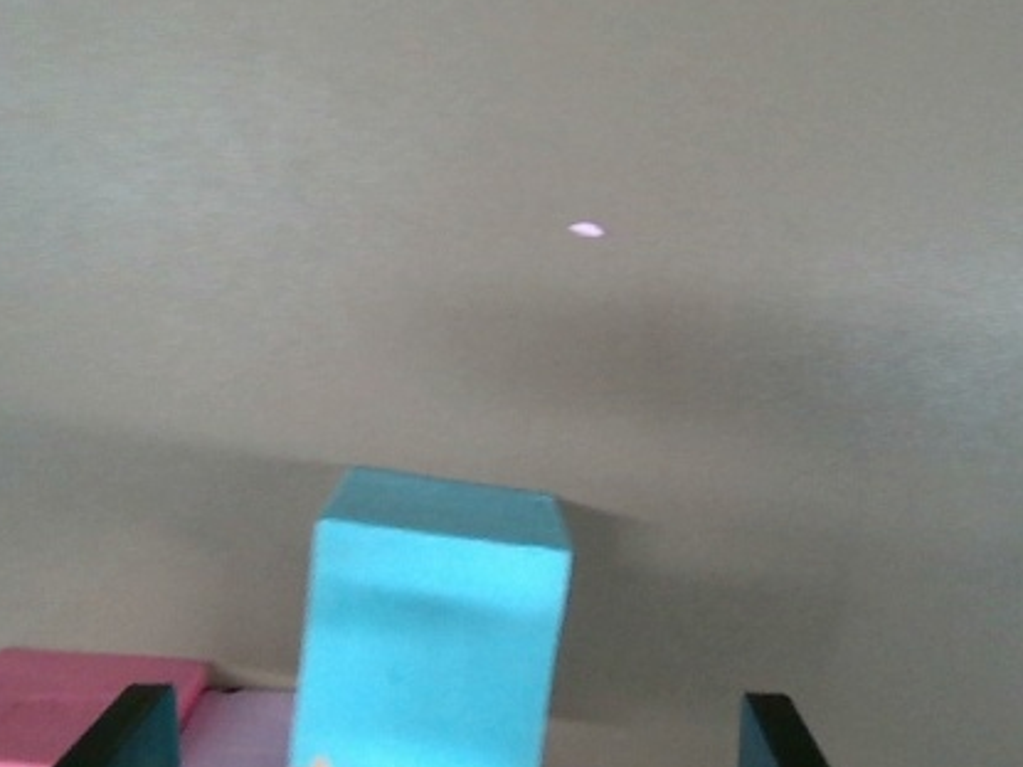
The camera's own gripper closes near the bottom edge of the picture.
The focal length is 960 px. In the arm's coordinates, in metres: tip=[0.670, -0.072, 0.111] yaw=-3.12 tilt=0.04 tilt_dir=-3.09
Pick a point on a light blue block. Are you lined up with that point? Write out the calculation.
Light blue block: pixel (440, 578)
Going straight down, the gripper lands at: (465, 627)
Error right in the image ≈ -0.006 m
Error up in the image ≈ 0.012 m
Image right, in the arm's axes = (cos(yaw), sin(yaw)) = (cos(-3.12), sin(-3.12)) = (-1.000, -0.022)
Image up, in the arm's axes = (-sin(yaw), cos(yaw)) = (0.022, -1.000)
Move = error right × image right + error up × image up = -0.006 × (-1.000, -0.022) + 0.012 × (0.022, -1.000) = (0.006, -0.012) m
New position = tip + move = (0.670, -0.072) + (0.006, -0.012) = (0.676, -0.084) m
Length of the move = √(0.006² + (-0.012)²) = 0.013 m
Lined up (within 0.02 m)? 0.013 < 0.02, so yes
